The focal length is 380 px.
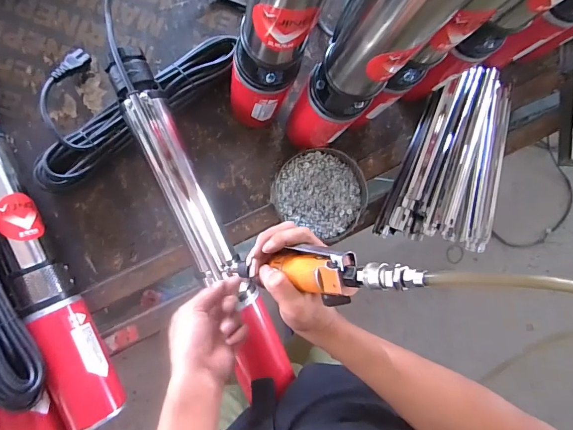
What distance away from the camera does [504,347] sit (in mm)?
1587

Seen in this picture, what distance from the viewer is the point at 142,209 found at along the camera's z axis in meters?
0.572

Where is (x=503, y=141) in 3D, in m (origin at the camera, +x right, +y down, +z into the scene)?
(0.362, -0.123, 0.647)

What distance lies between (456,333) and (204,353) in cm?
144.8

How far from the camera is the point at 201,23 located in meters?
0.593

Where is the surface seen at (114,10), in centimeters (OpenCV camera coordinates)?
(-26.4, -31.3, 57.3)

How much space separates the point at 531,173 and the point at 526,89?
1263mm

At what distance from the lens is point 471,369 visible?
161.5 cm

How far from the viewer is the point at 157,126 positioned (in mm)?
484

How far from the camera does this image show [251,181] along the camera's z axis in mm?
601

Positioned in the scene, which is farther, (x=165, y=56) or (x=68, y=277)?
(x=165, y=56)

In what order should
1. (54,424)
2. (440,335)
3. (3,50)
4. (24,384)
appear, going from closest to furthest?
(24,384) < (54,424) < (3,50) < (440,335)

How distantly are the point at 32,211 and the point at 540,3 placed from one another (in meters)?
0.633

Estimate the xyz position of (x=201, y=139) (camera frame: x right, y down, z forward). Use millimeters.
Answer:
(-133, -117, 585)

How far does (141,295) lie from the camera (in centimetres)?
132.6

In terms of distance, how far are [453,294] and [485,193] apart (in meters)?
1.018

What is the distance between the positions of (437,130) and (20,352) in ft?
2.097

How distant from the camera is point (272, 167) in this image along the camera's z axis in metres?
0.600

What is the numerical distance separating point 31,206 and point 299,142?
0.384 metres

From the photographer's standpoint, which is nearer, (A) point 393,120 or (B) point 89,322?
(B) point 89,322

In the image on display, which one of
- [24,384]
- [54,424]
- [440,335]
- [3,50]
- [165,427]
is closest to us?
[165,427]

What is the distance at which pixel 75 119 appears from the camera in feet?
1.830

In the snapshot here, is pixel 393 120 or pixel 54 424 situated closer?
pixel 54 424
